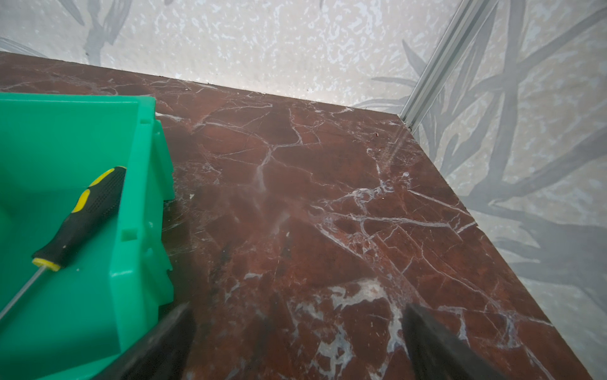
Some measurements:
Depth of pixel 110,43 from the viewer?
about 35.1cm
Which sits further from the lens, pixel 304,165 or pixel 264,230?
pixel 304,165
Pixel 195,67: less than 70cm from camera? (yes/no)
yes
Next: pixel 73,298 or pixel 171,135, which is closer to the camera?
pixel 73,298
